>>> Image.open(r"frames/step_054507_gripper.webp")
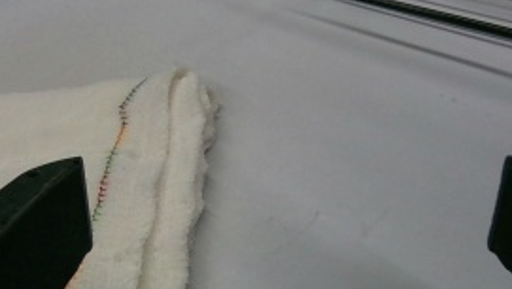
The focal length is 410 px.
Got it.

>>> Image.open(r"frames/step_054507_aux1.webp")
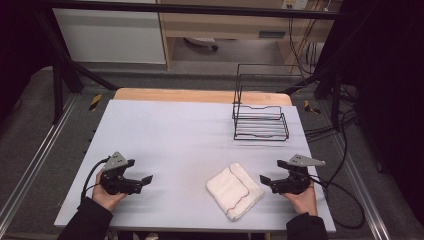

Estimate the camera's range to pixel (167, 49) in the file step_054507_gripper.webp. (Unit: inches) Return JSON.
{"answer_in": 9.6}
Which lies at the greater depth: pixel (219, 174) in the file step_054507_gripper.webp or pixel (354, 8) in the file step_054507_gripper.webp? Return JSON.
{"answer": "pixel (354, 8) in the file step_054507_gripper.webp"}
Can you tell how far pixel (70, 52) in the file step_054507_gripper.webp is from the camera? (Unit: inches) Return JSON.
{"answer_in": 10.3}
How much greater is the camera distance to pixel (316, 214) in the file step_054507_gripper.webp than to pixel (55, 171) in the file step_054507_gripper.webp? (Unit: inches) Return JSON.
{"answer_in": 2.9}
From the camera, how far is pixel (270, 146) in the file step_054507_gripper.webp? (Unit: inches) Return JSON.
{"answer_in": 7.1}
